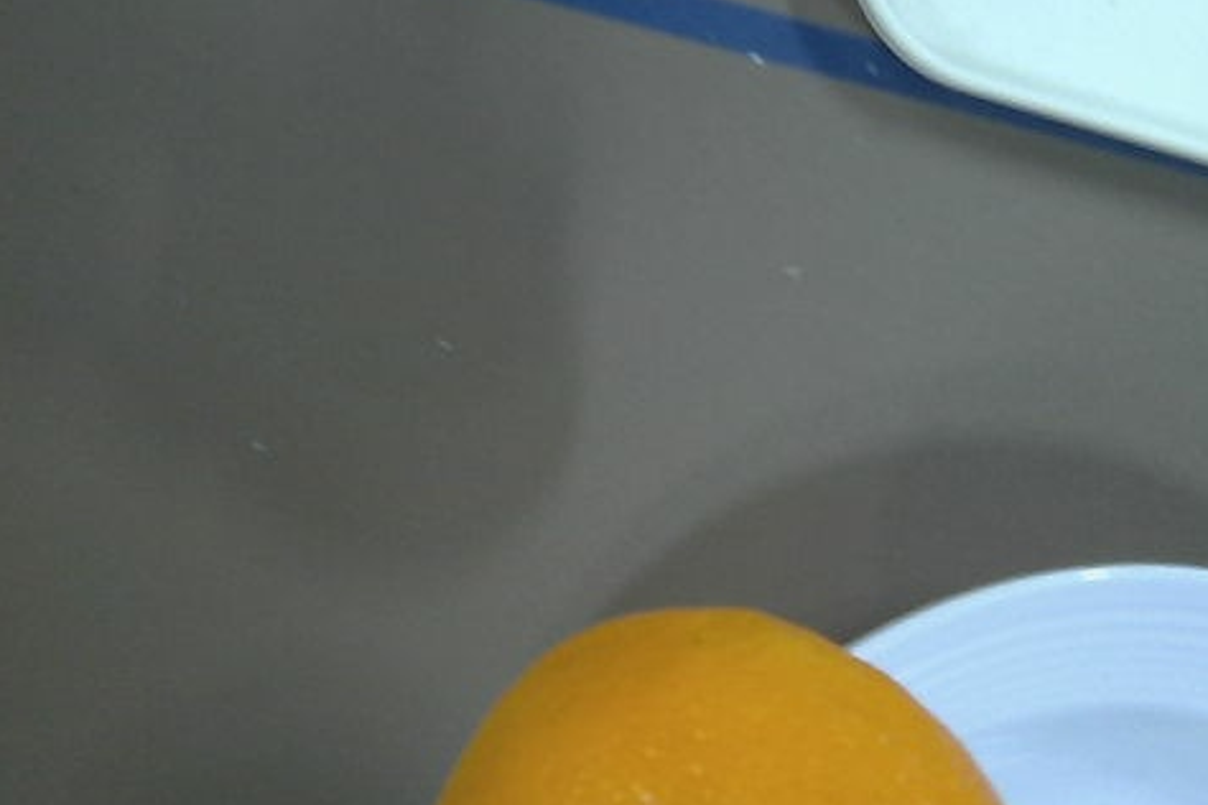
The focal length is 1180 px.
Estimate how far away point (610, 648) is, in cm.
15.9
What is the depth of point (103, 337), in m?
0.229
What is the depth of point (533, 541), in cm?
24.3
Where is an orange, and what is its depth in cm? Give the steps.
Pixel: (702, 757)
Edges: (460, 760), (972, 760)
Span in pixels = 972 - 460 = 512 px
Physical span: about 6.7 cm
Depth = focal length * physical span / span in pixels = 1180 * 6.7 / 512 = 15.4 cm
